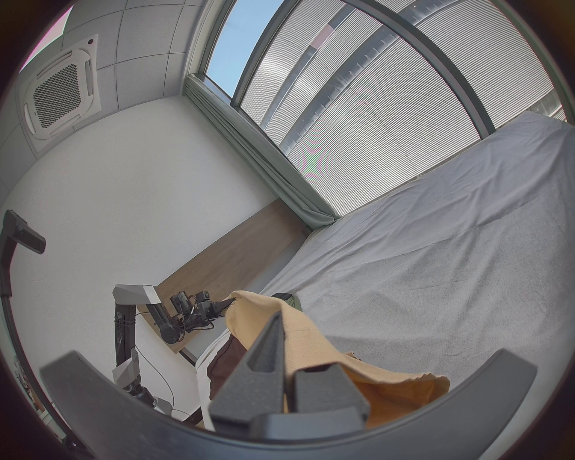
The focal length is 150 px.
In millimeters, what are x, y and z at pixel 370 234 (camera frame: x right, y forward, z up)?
(390, 667, -19)

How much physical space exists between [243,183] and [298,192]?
1.729 ft

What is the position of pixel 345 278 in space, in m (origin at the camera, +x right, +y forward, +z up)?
(0.214, 0.530, -0.175)

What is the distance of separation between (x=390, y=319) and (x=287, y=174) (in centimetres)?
124.8

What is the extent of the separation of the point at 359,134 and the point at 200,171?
131.5 centimetres

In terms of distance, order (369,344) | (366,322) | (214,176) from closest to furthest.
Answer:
(369,344) < (366,322) < (214,176)

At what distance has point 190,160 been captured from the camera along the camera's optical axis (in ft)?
3.926

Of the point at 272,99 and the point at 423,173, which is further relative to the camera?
the point at 272,99

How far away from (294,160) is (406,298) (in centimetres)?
132.8

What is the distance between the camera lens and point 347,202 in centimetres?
124.6

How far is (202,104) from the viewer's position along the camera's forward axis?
51.77 inches

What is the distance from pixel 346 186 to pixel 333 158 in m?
0.243

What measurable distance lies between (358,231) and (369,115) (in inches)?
31.29

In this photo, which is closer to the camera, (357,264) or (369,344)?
(369,344)

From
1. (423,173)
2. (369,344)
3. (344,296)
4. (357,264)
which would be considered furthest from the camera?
(423,173)

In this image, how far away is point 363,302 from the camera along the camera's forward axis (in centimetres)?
36.4

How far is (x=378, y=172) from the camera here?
97.5 centimetres

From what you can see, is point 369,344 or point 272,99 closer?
point 369,344

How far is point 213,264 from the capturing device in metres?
1.007

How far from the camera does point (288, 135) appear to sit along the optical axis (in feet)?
4.067

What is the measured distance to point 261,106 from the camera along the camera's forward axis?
123.6 cm

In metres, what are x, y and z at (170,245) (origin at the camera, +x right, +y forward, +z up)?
(-0.811, 0.926, -0.106)

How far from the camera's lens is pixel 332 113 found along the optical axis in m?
0.939
